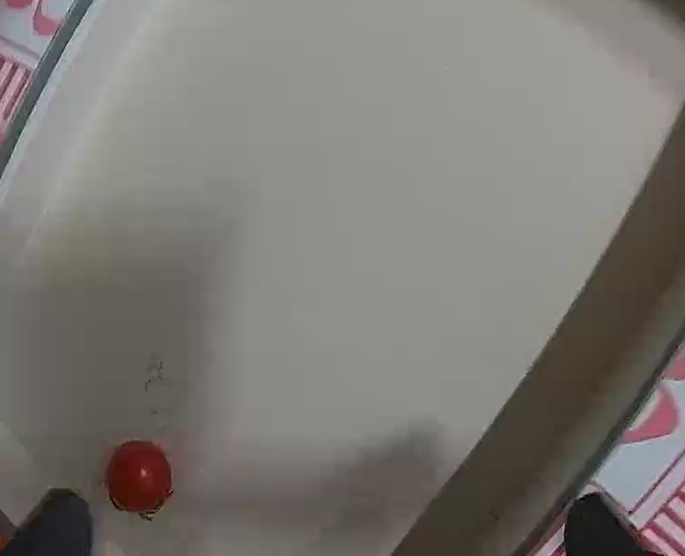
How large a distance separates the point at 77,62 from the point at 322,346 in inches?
5.27

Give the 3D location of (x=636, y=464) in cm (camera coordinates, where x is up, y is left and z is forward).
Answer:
(-5.2, -8.6, 14.3)

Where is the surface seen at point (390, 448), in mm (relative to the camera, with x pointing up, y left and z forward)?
(-50, -14, 162)

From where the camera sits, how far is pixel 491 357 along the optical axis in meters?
0.155

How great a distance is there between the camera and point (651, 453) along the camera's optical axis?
14.2 centimetres

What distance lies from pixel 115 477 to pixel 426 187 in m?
0.135

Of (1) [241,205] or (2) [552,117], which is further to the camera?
(1) [241,205]

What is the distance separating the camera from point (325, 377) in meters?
0.168

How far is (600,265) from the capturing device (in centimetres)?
14.7

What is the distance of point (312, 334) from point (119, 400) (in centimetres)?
7.8

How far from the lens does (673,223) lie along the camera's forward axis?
0.463 feet

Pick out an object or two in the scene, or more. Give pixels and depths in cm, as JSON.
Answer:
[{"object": "small red tomato", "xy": [138, 475], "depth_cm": 16.7}]

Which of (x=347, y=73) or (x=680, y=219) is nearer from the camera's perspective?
(x=680, y=219)

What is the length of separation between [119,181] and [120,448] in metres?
0.094

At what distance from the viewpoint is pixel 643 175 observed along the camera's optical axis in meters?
0.144

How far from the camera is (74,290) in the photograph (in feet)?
0.649

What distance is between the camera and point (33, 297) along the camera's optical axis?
205mm

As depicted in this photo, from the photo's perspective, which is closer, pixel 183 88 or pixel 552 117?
pixel 552 117
